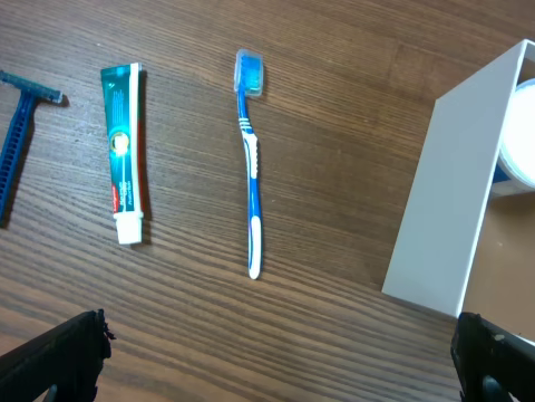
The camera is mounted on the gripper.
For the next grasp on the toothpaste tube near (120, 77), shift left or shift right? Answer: left
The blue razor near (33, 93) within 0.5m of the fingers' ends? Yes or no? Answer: yes
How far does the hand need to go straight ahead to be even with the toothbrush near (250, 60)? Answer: 25.3cm
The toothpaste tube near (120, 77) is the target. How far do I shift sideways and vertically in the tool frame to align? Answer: left by 12.8cm, up by 3.5cm
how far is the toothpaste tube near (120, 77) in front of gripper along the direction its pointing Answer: 23.2cm
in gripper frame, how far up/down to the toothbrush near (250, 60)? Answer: up by 4.5cm
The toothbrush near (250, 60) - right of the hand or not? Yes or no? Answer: no
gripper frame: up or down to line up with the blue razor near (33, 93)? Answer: up
